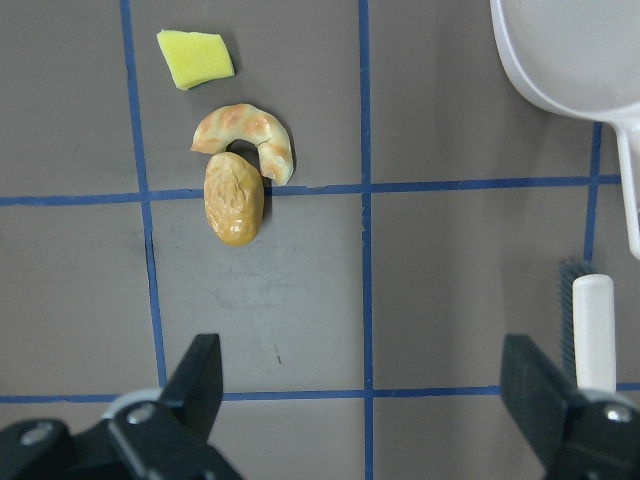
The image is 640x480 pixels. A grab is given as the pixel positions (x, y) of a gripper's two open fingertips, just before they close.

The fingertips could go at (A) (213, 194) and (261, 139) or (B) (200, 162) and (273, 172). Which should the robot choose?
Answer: B

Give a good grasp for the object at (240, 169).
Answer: [[199, 197], [272, 200]]

